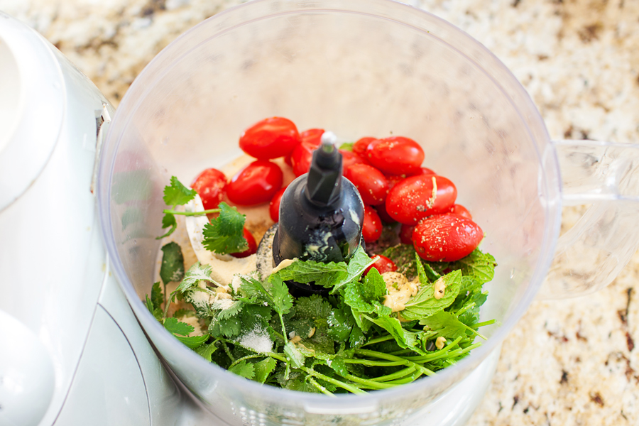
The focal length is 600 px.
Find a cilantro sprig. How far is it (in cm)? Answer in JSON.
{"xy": [213, 231], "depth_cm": 25.9}
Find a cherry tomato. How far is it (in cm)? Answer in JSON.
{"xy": [446, 238], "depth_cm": 25.9}
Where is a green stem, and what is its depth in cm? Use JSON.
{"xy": [192, 212], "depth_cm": 26.8}
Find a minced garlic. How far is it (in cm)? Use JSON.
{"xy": [398, 290], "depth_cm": 25.8}
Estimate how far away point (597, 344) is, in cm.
30.9
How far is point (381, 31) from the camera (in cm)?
28.3
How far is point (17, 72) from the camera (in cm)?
19.2
